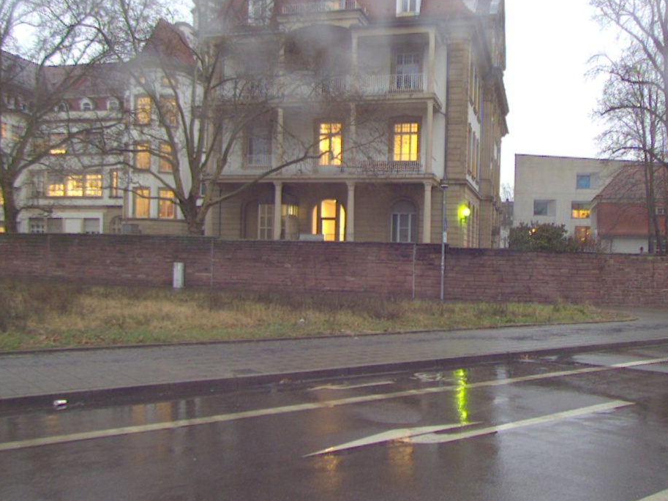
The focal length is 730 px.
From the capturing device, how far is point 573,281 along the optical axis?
30.6 metres

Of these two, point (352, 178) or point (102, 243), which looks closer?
point (102, 243)

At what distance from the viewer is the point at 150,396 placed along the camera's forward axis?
8.91m

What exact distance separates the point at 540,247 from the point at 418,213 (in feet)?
45.4

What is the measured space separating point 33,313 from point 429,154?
1162 inches

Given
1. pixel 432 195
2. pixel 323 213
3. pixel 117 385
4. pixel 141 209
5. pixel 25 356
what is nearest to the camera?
pixel 117 385

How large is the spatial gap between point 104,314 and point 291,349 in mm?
4146

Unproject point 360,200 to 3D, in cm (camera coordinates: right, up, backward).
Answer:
(165, 295, -4433)

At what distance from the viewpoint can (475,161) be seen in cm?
4947

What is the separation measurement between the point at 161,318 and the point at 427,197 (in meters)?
27.6

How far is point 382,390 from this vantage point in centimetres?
944

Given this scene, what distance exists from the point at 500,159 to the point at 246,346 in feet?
187

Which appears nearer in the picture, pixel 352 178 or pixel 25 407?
pixel 25 407

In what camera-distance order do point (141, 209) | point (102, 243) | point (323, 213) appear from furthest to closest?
point (141, 209) → point (323, 213) → point (102, 243)

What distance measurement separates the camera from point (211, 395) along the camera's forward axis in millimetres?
8818

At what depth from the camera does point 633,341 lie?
16.4 meters

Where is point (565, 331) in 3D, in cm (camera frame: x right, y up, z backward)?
(554, -187, -1722)

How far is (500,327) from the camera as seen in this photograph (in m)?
17.6

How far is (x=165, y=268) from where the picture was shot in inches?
1326

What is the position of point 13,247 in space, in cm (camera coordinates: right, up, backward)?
(-1617, 15, -3687)

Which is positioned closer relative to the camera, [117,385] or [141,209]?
[117,385]

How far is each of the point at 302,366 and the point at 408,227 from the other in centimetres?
3385

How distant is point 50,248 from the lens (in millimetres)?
35925
